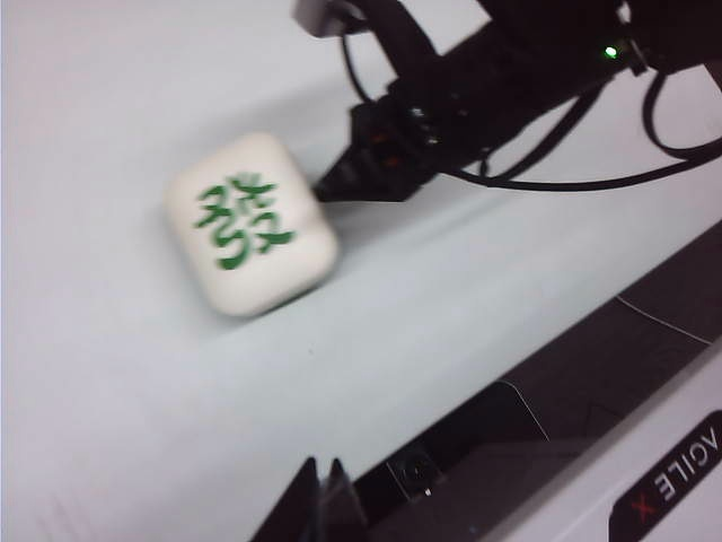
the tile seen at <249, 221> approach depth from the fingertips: 21.9 centimetres
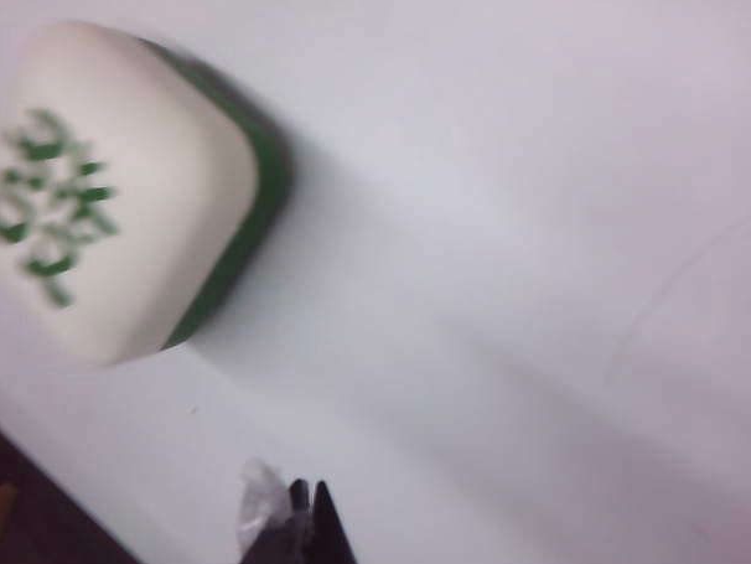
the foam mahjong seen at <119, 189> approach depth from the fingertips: 9.6 centimetres
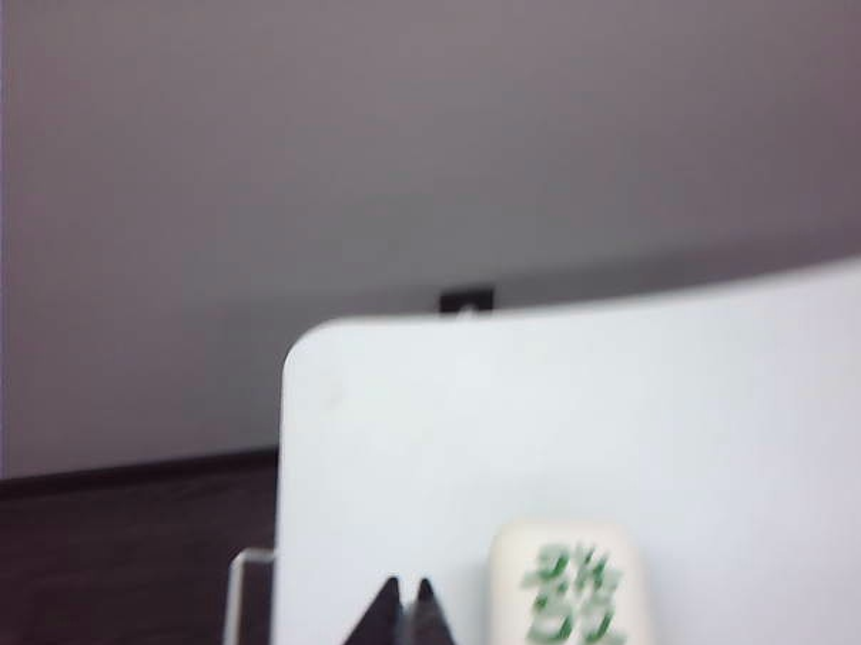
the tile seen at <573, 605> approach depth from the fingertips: 16.3 centimetres
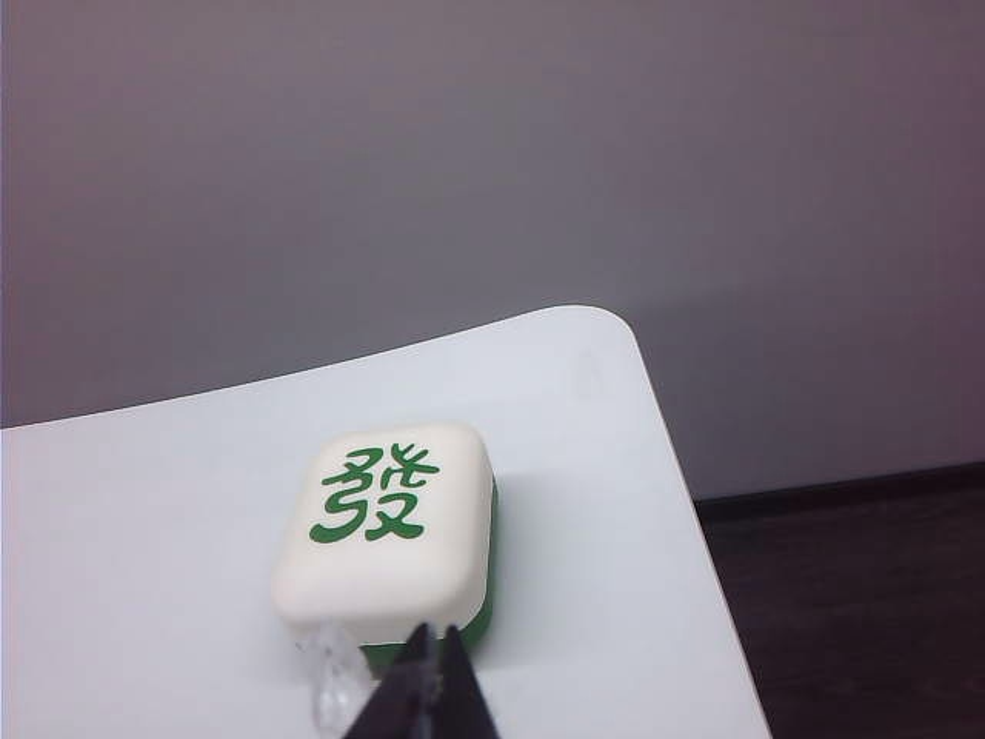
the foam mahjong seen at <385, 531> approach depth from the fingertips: 14.2 centimetres
